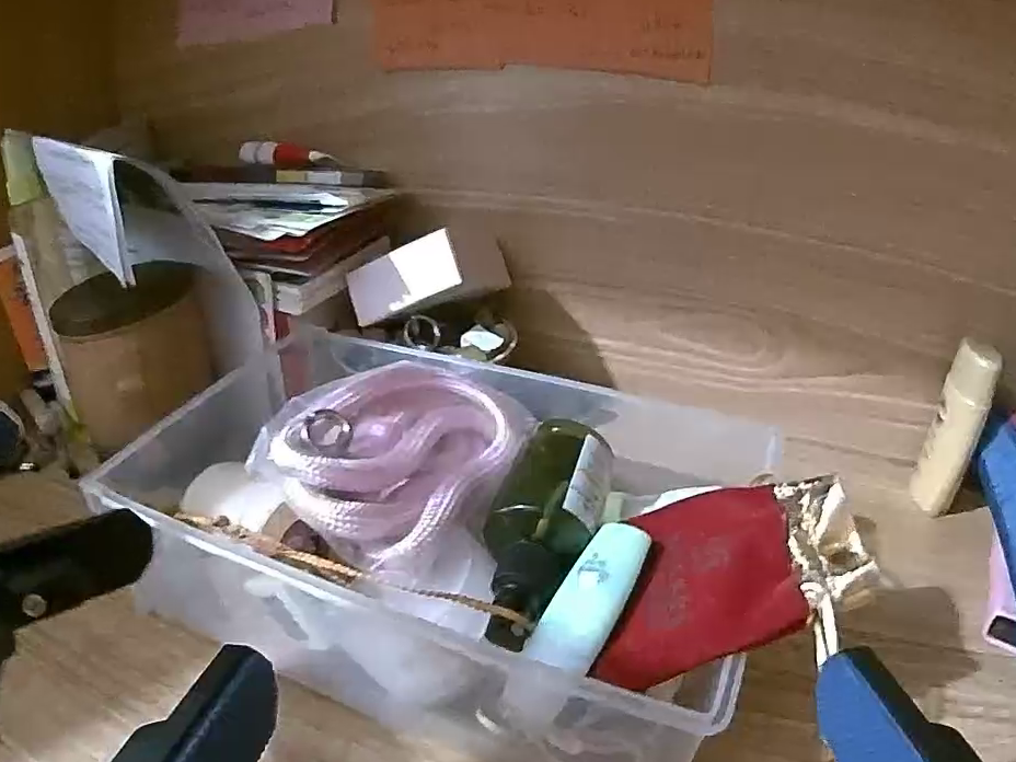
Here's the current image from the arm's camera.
I'm curious how wide the dark green bottle is. Answer: 1.4 inches
How far into the scene is the dark green bottle, counting from the camera? Answer: 9.2 inches
